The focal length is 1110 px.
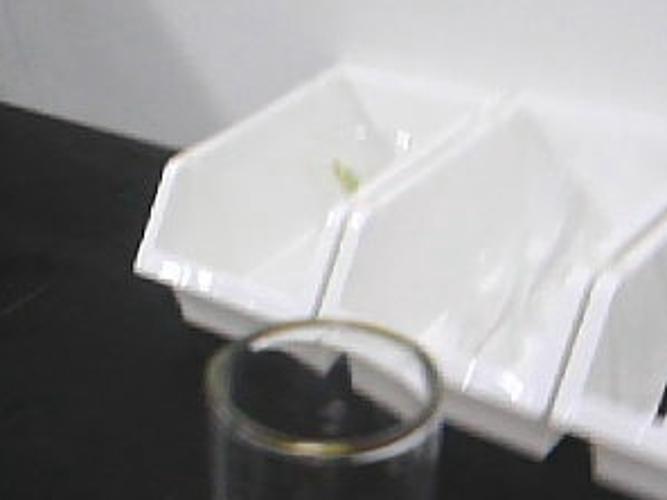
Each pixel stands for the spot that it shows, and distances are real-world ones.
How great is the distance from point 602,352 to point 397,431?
19.55 inches

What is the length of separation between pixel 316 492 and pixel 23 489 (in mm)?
604

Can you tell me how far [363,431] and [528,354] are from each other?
607 mm

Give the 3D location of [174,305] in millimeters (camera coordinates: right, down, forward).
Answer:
(-114, 40, 802)

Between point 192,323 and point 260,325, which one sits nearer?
point 260,325

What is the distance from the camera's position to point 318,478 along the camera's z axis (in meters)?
0.081

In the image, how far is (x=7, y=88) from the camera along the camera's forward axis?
117.1 cm

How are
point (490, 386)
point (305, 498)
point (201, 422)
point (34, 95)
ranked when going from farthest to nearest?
point (34, 95), point (201, 422), point (490, 386), point (305, 498)

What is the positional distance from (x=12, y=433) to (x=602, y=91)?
436 mm

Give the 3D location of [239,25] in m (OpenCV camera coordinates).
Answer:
(-0.075, -0.181, 0.912)

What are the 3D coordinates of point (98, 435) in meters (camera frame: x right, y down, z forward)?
(-0.146, 0.116, 0.683)

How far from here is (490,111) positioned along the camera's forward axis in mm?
759

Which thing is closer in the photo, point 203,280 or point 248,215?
point 203,280

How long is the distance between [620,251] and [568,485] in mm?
129

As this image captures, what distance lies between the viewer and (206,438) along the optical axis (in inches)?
26.29

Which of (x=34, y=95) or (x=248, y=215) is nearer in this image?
(x=248, y=215)

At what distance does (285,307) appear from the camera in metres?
0.664

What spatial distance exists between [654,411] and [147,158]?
57.3 centimetres

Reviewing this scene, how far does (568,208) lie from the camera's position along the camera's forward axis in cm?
76.7

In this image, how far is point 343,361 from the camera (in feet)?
0.319

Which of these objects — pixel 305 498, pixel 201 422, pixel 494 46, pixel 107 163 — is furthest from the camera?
pixel 107 163

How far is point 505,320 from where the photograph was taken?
0.720m

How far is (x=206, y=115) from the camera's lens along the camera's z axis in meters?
0.992
